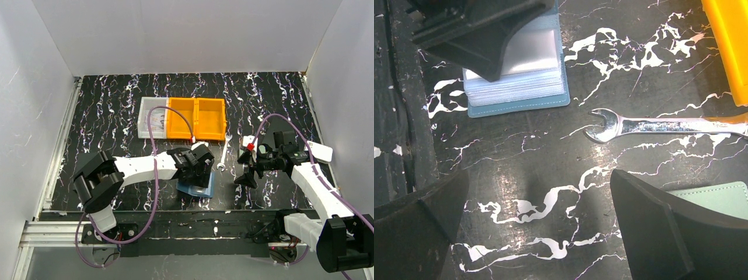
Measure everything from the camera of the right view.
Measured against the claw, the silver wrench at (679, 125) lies right.
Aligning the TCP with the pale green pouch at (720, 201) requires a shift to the right.
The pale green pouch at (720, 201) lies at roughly 0.201 meters from the camera.
